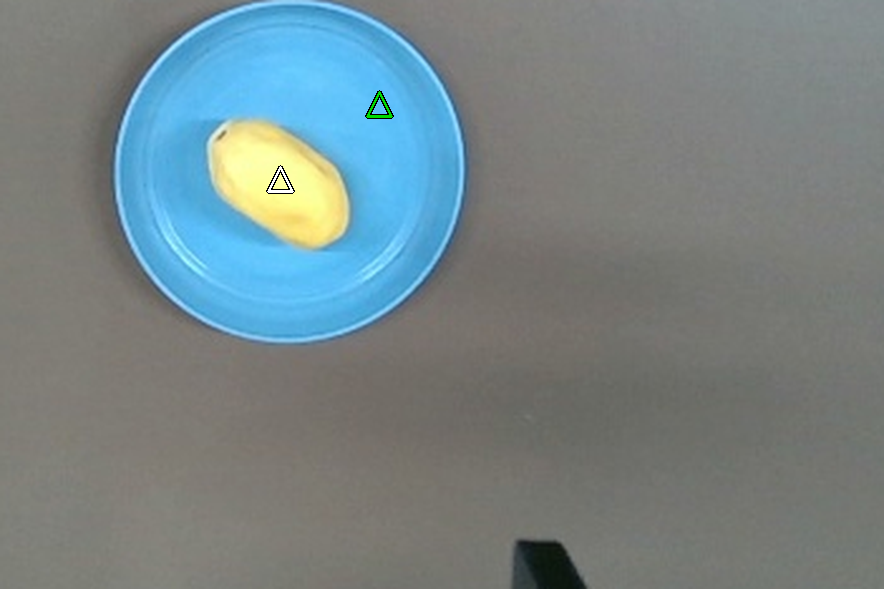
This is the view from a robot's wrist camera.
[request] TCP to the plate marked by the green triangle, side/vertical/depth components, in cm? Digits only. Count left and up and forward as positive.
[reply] -6.1, +7.2, +40.8
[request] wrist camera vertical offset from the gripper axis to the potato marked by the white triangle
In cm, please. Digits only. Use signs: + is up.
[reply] +3.3
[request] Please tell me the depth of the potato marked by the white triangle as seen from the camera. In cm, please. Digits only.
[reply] 51.6
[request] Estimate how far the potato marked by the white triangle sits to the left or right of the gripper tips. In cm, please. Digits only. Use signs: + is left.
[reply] -0.5
